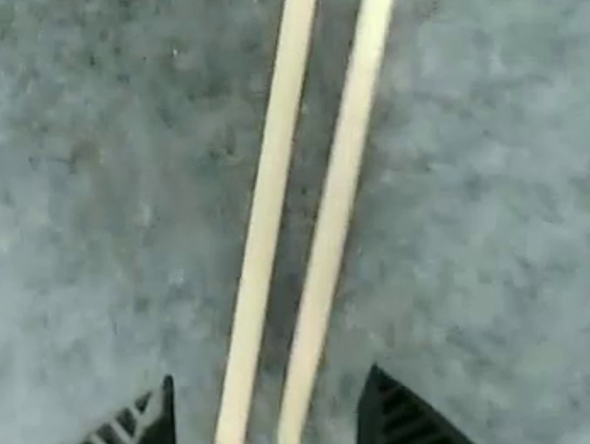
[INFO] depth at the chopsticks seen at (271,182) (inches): 6
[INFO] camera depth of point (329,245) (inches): 6
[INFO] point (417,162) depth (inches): 6
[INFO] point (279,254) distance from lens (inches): 6
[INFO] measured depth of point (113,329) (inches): 6
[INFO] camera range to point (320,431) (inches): 6
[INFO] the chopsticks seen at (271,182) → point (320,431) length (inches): 2
